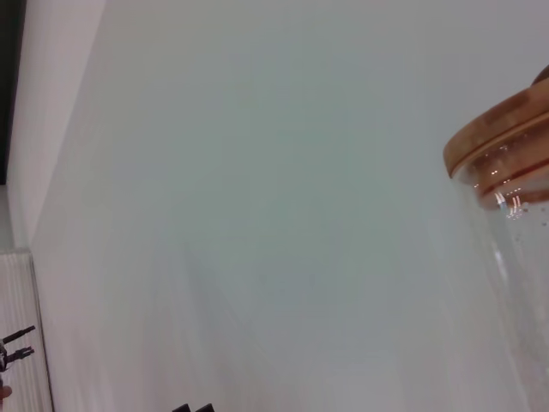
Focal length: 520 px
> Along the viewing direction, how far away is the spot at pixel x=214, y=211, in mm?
1059 millimeters.
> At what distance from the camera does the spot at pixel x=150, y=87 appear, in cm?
136.0 centimeters.
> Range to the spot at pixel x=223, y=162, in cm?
100.3 centimeters.
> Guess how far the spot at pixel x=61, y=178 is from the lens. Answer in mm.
2599 millimeters.
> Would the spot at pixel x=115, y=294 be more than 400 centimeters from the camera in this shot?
Nope.
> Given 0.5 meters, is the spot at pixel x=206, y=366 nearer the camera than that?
Nope.
